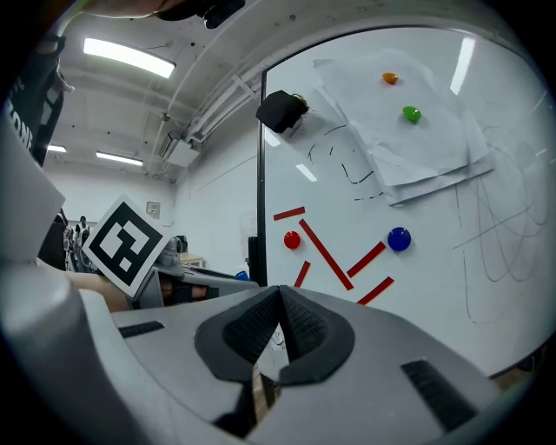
Work out how far the surface at (301, 322) is from the camera's viewpoint. Use centimetres. Format: JSON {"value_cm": 7.0}
Quick one: depth of the surface at (171, 158)? Use centimetres. Format: JSON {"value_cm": 224.3}
Let me know the depth of the surface at (347, 130). Use centimetres. Format: JSON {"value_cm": 17.4}
Can you see whether the surface at (279, 238) or the surface at (193, 113) is farther from the camera? Format: JSON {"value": "surface at (193, 113)"}
What's the camera depth reading for the surface at (164, 211)? Use centimetres. Format: JSON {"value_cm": 324.9}
Range to the surface at (307, 135)? Use centimetres. Format: JSON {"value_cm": 21.5}
